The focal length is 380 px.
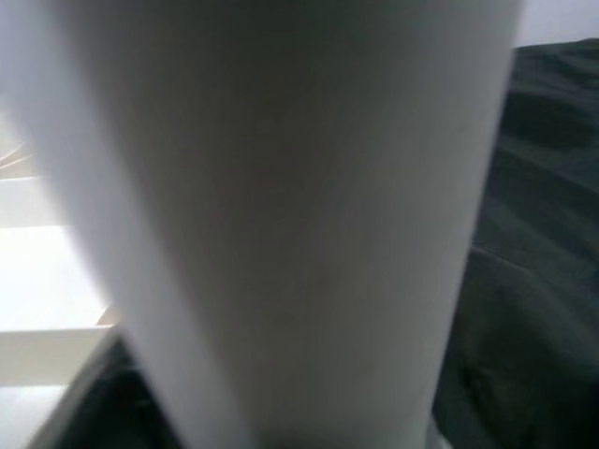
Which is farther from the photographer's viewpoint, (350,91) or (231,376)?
(231,376)

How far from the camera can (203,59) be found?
4.0 centimetres

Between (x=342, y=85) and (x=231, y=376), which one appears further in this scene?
(x=231, y=376)

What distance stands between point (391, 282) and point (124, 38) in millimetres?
44

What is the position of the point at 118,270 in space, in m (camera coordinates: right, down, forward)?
(-0.029, 0.008, 0.060)

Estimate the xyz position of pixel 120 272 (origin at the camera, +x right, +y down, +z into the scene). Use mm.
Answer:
(-28, 9, 60)

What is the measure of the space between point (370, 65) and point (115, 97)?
1.15 inches

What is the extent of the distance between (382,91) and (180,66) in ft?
0.073

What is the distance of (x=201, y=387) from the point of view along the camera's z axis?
6.5 cm

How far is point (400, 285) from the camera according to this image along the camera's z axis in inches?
2.17

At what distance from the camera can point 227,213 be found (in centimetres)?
4.8

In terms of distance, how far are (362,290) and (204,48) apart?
0.119 ft

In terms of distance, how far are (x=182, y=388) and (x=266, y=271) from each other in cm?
3.2

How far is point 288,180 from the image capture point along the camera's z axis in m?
0.045

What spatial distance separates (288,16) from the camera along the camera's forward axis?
3.8cm

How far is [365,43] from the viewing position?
3.9 centimetres

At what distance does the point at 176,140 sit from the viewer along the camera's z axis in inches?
1.77

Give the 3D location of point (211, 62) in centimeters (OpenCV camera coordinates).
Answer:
(-0.9, -1.7, 4.0)

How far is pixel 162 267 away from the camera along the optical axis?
2.18 inches
